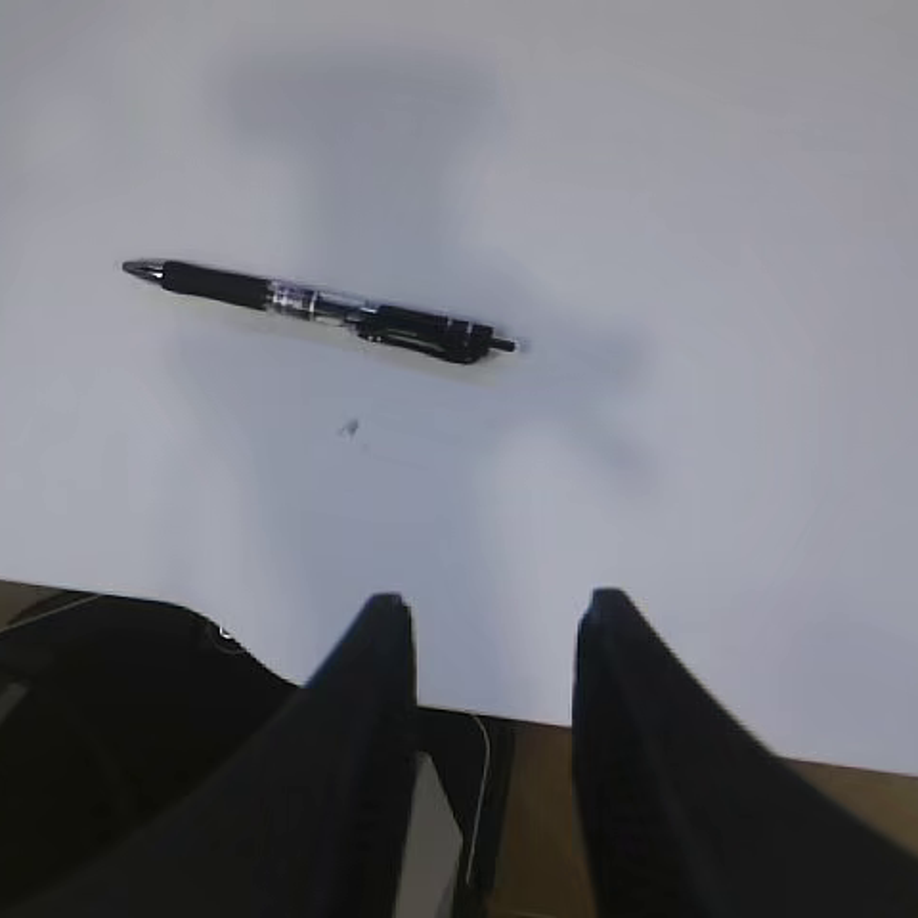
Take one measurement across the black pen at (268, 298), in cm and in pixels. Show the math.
Physical size ≈ 14.6 cm
Endpoints: (123, 266), (509, 352)
Size in pixels = √((509 − 123)² + (352 − 266)²) = 395 px
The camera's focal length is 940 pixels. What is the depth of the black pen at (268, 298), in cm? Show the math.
Distance = focal length × physical size ÷ size in pixels = 940 × 14.6 ÷ 395 = 34.7 cm
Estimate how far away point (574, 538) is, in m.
0.344
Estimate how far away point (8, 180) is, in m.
0.358
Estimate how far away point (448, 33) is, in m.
0.359
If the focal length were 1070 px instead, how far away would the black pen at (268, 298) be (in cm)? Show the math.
Distance = focal length × physical size ÷ size in pixels = 1070 × 14.6 ÷ 395 = 39.5 cm
